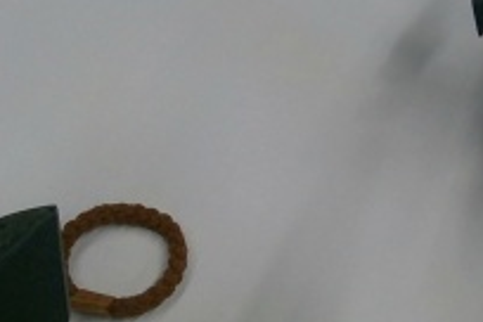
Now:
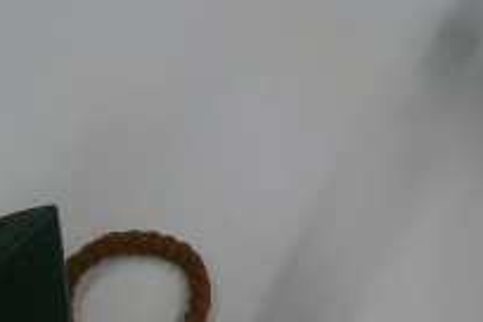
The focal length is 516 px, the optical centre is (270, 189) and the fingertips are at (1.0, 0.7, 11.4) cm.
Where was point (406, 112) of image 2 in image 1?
[364, 113]
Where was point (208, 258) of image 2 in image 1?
[185, 227]
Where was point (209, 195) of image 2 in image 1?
[188, 176]
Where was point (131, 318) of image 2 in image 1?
[118, 274]
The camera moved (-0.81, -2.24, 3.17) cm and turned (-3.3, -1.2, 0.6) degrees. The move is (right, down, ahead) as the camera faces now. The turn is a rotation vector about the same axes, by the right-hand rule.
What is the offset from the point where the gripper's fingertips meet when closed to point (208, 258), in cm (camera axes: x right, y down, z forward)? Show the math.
Match in image 1: (185, 227)
Lens distortion: small
Corrected for the turn = (185, 227) rotated by (3.3, 1.2, -0.6) degrees = (197, 198)
Parallax in y = 198 - 258 = -60 px
Pixels from centre = 198 - 189 = 9 px
Depth = (focal length * move down - pixels from centre * move ahead) / parallax = (516 * (-2.24) - 9 * 3.17) / (-60) = (-1155.84 - 28.53) / (-60) = -1184.37 / (-60) = 19.7 cm
Right of the camera = (x - centre x) * depth / focal length = (208 - 270) * 19.7 / 516 = -2.4 cm
Down from the camera = (y - centre y) * depth / focal length = (258 - 189) * 19.7 / 516 = 2.6 cm
From the fingertips = (right, down, depth) - fingertips = (-2.4, 2.6, 19.7) - (1.0, 0.7, 11.4) = (-3.4, 1.9, 8.3) cm
Would the fingertips close on that exact spot? no
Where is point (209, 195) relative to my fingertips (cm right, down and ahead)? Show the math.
Match in image 1: (188, 176)
Lens distortion: small
Corrected for the turn = (188, 176) rotated by (3.3, 1.2, -0.6) degrees = (199, 147)
Parallax in y = 147 - 195 = -48 px
Pixels from centre = 147 - 189 = -42 px
Depth = (focal length * move down - pixels from centre * move ahead) / parallax = (516 * (-2.24) - (-42) * 3.17) / (-48) = (-1155.84 - (-133.14)) / (-48) = -1022.7 / (-48) = 21.3 cm
Right of the camera = (x - centre x) * depth / focal length = (209 - 270) * 21.3 / 516 = -2.5 cm
Down from the camera = (y - centre y) * depth / focal length = (195 - 189) * 21.3 / 516 = 0.2 cm
From the fingertips = (right, down, depth) - fingertips = (-2.5, 0.2, 21.3) - (1.0, 0.7, 11.4) = (-3.5, -0.5, 9.9) cm
Would the fingertips close on that exact spot? no
